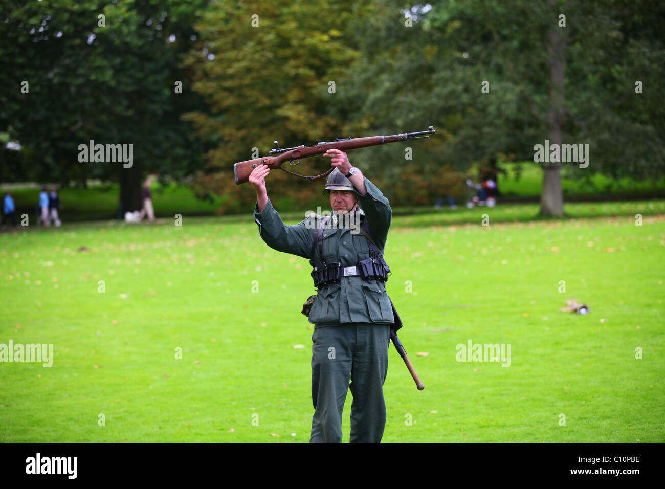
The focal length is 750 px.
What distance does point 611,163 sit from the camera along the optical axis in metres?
31.9

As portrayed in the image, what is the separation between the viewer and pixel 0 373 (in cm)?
1115

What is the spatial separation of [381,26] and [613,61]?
9.99 metres

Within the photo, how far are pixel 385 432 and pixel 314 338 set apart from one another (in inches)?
94.3

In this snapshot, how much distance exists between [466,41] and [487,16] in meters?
3.04

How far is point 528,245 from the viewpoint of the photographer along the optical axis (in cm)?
2311

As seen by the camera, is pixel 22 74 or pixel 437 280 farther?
pixel 22 74

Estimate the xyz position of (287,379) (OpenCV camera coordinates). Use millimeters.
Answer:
(-628, 1890, 10508)

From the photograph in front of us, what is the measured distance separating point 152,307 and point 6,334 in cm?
322

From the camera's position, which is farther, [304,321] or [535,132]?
[535,132]

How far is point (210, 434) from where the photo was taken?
8.30 m

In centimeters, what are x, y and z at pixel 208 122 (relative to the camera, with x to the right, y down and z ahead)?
(-725, -716, 4400)

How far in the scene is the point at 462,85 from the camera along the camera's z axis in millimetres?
31094

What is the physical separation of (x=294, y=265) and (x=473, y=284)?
6.20m

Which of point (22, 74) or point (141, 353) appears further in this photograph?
point (22, 74)

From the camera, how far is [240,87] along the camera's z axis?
43.0 meters

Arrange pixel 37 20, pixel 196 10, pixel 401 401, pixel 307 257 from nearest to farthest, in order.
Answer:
pixel 307 257 < pixel 401 401 < pixel 37 20 < pixel 196 10

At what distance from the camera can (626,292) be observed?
15406 millimetres

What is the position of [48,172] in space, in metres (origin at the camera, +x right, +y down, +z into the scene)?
(-17.59, -4.48, 46.38)

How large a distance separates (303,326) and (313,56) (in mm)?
31090

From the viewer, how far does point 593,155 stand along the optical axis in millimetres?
31750

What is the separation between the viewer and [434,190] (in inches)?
1610

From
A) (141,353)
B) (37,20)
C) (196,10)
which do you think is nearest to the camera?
(141,353)
